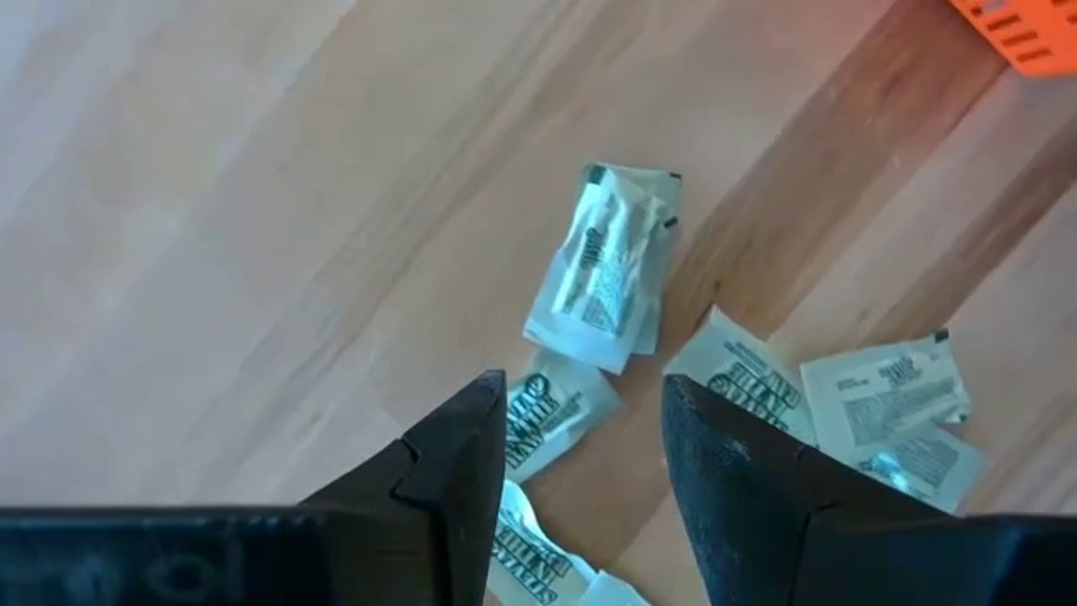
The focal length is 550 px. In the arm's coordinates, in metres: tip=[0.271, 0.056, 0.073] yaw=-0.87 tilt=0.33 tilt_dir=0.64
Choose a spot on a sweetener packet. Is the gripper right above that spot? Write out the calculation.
Sweetener packet: pixel (541, 574)
Going straight down, the gripper lands at: (569, 362)
Error right in the picture ~ -0.010 m
Error up in the picture ~ -0.077 m
Picture right, in the arm's axes = (cos(yaw), sin(yaw)) = (cos(-0.87), sin(-0.87)) = (0.645, -0.764)
Picture up, in the arm's axes = (-sin(yaw), cos(yaw)) = (0.764, 0.645)
Move = error right * picture right + error up * picture up = -0.010 * (0.645, -0.764) + (-0.077) * (0.764, 0.645) = (-0.065, -0.042) m
Goal = tip + move = (0.271, 0.056) + (-0.065, -0.042) = (0.206, 0.014) m
Length of the move = sqrt((-0.065)**2 + (-0.042)**2) = 0.077 m
Lined up (within 0.02 m)? 0.077 >= 0.02, so no
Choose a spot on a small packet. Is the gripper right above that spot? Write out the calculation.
Small packet: pixel (562, 398)
Going straight down, the gripper lands at: (569, 362)
Error right in the picture ~ -0.003 m
Error up in the picture ~ -0.012 m
Picture right, in the arm's axes = (cos(yaw), sin(yaw)) = (cos(-0.87), sin(-0.87)) = (0.645, -0.764)
Picture up, in the arm's axes = (-sin(yaw), cos(yaw)) = (0.764, 0.645)
Move = error right * picture right + error up * picture up = -0.003 * (0.645, -0.764) + (-0.012) * (0.764, 0.645) = (-0.011, -0.005) m
Goal = tip + move = (0.271, 0.056) + (-0.011, -0.005) = (0.260, 0.051) m
Length of the move = sqrt((-0.011)**2 + (-0.005)**2) = 0.012 m
Lined up (within 0.02 m)? 0.012 < 0.02, so yes
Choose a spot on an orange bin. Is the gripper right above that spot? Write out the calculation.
Orange bin: pixel (1022, 42)
Going straight down, the gripper lands at: (569, 362)
Error right in the picture ~ 0.141 m
Error up in the picture ~ 0.100 m
Picture right, in the arm's axes = (cos(yaw), sin(yaw)) = (cos(-0.87), sin(-0.87)) = (0.645, -0.764)
Picture up, in the arm's axes = (-sin(yaw), cos(yaw)) = (0.764, 0.645)
Move = error right * picture right + error up * picture up = 0.141 * (0.645, -0.764) + 0.100 * (0.764, 0.645) = (0.167, -0.043) m
Goal = tip + move = (0.271, 0.056) + (0.167, -0.043) = (0.438, 0.013) m
Length of the move = sqrt(0.167**2 + (-0.043)**2) = 0.172 m
Lined up (within 0.02 m)? 0.172 >= 0.02, so no
